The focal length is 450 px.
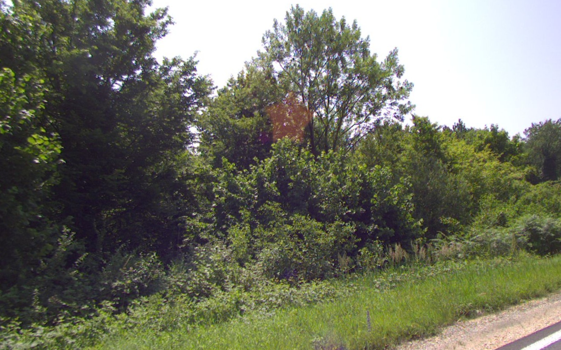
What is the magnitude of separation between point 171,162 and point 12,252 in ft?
28.6

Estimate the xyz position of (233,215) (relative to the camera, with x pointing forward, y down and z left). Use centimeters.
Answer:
(1356, 119, 143)

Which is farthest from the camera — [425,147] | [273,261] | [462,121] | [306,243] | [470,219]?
[462,121]

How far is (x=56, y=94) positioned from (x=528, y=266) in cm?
1237

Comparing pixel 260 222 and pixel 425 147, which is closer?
pixel 260 222

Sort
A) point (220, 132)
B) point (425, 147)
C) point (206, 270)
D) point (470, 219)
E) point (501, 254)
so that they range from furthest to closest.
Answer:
point (425, 147)
point (220, 132)
point (470, 219)
point (501, 254)
point (206, 270)

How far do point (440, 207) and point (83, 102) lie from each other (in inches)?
533

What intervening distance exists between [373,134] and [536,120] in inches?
2262

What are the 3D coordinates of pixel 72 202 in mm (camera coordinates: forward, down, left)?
(10144, 602, 4740)

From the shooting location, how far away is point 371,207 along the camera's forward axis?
1315cm

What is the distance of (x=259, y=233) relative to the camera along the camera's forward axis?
39.0 feet

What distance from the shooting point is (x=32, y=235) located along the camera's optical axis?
7.54 meters

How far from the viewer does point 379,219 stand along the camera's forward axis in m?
12.9

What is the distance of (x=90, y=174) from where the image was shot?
10.8 m

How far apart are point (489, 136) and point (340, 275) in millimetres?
28172

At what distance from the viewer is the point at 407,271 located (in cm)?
1019

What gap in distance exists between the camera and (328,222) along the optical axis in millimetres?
12213

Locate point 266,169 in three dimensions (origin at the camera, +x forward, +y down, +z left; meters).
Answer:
(14.37, -0.16, 0.44)

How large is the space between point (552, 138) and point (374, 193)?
6863 centimetres

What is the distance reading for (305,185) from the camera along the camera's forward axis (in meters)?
13.2

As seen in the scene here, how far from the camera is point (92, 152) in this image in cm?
1112

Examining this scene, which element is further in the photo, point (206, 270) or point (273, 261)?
point (273, 261)
